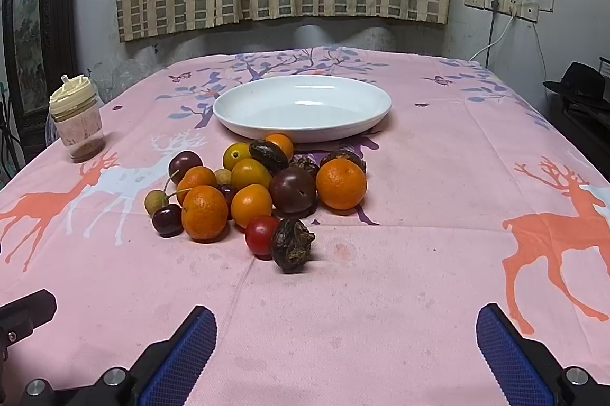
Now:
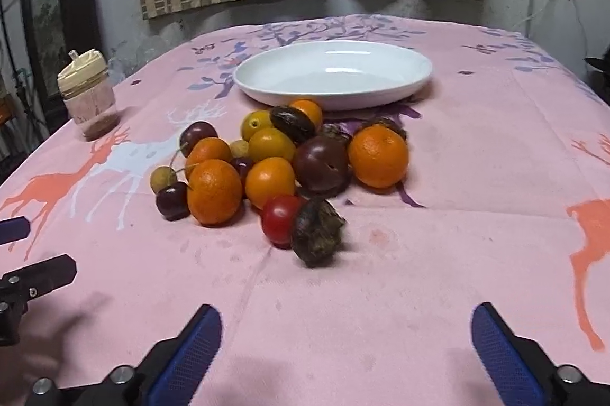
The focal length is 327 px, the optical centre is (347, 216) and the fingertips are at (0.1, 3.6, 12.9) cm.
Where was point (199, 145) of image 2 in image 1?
[190, 172]
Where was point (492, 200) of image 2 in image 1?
[437, 218]
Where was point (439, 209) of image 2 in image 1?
[392, 226]
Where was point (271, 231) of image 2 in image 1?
[254, 244]
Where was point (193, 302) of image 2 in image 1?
[189, 305]
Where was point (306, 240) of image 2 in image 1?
[284, 250]
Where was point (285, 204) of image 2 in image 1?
[265, 223]
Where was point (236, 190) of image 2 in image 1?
[223, 212]
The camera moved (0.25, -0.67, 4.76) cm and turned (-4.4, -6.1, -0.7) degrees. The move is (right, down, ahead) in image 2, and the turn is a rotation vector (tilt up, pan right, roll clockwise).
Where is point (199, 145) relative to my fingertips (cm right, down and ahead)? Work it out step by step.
Same point in image 1: (190, 172)
Lens distortion: too large to triangulate
Estimated depth ≈ 23.2 cm
Right of the camera ≈ -11.5 cm
Down from the camera ≈ -5.6 cm
Offset = (right, down, depth) − fingertips = (-11.5, -5.6, 23.2) − (0.1, 3.6, 12.9) = (-11.6, -9.2, 10.3) cm
Between the fingers? no
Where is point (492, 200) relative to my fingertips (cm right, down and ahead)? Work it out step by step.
Same point in image 1: (437, 218)
Lens distortion: too large to triangulate
Estimated depth ≈ 22.3 cm
Right of the camera ≈ 10.6 cm
Down from the camera ≈ -1.2 cm
Offset = (right, down, depth) − fingertips = (10.6, -1.2, 22.3) − (0.1, 3.6, 12.9) = (10.5, -4.8, 9.4) cm
Between the fingers? no
